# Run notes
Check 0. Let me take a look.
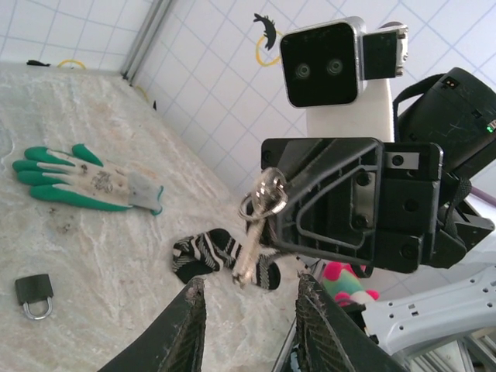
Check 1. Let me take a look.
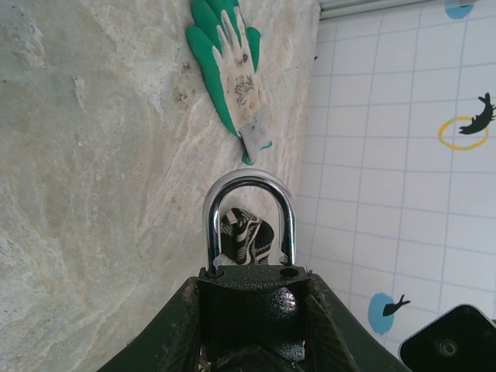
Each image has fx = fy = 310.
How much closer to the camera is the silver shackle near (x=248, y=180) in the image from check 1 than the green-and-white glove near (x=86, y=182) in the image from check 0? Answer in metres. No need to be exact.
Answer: 0.37 metres
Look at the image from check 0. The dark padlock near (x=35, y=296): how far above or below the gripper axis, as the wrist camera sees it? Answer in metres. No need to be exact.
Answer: down: 0.18 metres
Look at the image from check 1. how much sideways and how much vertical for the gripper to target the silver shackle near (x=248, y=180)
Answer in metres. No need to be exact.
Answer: left: 0.00 metres and up: 0.03 metres
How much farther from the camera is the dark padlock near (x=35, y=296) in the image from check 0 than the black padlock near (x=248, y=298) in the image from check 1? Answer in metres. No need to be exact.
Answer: 0.24 metres
